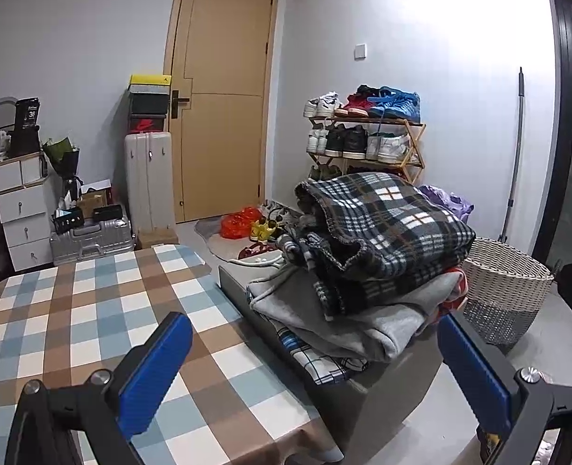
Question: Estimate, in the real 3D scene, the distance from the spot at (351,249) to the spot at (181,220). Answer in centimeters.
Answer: 187.2

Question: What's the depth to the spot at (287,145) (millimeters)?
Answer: 2083

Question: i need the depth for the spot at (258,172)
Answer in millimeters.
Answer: 2253

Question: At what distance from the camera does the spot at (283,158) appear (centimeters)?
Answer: 214.1

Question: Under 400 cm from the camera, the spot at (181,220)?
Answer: yes

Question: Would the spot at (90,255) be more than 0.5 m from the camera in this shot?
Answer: yes

